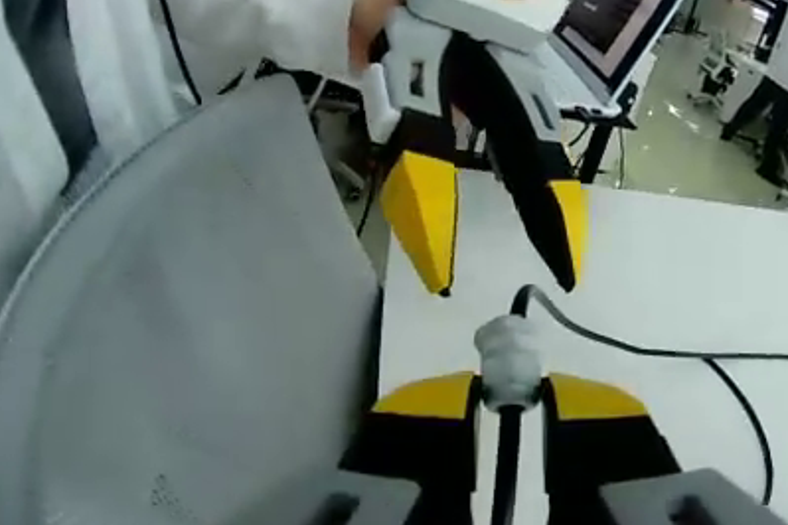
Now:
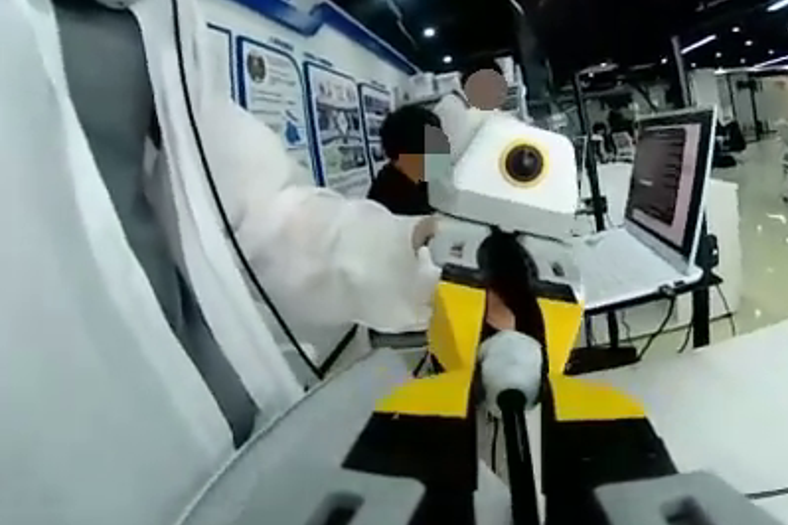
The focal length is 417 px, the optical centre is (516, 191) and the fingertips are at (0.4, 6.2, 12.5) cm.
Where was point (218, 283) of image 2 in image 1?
out of view
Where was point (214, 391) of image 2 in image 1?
[50, 111]
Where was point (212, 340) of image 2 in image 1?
[67, 45]
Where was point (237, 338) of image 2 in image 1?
[102, 47]
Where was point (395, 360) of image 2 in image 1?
[290, 87]
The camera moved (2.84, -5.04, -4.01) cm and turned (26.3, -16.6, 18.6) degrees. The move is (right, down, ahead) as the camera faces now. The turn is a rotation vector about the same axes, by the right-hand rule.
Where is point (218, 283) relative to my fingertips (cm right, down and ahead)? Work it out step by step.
Match in image 1: out of view, so can't triangulate
Depth by eye ≈ 23.6 cm
Right of the camera ≈ -21.3 cm
Down from the camera ≈ 6.5 cm
Offset = (right, down, depth) - fingertips = (-21.3, 6.5, 23.6) - (0.4, 6.2, 12.5) = (-21.7, 0.3, 11.1) cm
Between the fingers? no
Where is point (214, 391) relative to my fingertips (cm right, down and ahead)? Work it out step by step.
Match in image 1: (50, 111)
Lens distortion: too large to triangulate
Depth by eye ≈ 19.2 cm
Right of the camera ≈ -19.5 cm
Down from the camera ≈ 12.9 cm
Offset = (right, down, depth) - fingertips = (-19.5, 12.9, 19.2) - (0.4, 6.2, 12.5) = (-19.9, 6.7, 6.7) cm
Between the fingers? no
